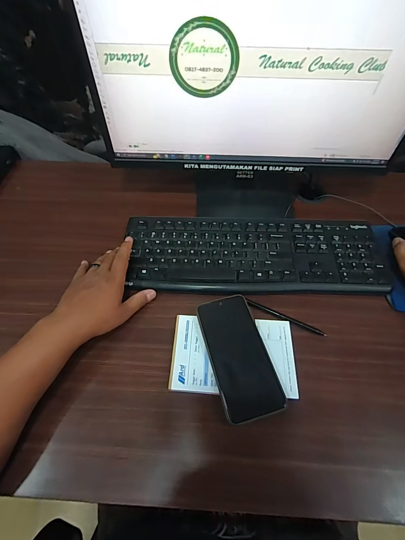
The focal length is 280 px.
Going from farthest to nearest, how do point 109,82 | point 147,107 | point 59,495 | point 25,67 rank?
point 25,67, point 147,107, point 109,82, point 59,495

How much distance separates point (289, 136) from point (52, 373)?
53.6 centimetres

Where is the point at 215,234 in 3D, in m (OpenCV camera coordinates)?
(0.023, -0.063, 0.486)

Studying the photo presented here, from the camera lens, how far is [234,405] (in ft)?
1.122

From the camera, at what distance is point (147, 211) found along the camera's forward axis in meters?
0.605

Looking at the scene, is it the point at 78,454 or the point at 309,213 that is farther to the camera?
the point at 309,213

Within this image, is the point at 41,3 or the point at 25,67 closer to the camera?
the point at 41,3

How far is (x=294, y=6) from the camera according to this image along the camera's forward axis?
32.5cm

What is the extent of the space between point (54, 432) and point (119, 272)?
21.6 centimetres

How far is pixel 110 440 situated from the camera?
331 millimetres

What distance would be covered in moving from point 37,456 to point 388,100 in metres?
0.669

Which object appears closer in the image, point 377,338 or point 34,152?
point 377,338

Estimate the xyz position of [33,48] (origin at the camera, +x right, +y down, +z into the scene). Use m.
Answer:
(-0.295, -0.386, 0.480)

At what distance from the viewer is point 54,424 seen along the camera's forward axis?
13.50 inches

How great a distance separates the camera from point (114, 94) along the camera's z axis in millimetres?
416

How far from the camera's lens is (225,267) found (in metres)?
0.449

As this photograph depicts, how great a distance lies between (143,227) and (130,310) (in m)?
0.166

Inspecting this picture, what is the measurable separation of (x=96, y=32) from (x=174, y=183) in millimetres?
296

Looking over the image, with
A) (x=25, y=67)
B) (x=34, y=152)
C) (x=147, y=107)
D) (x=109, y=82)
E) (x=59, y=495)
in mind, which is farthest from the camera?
(x=34, y=152)

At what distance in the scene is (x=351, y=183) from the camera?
0.548 meters

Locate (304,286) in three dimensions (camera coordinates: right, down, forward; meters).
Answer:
(0.163, 0.026, 0.437)

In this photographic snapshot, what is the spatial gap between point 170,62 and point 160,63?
13mm

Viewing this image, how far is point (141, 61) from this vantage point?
37.3 centimetres
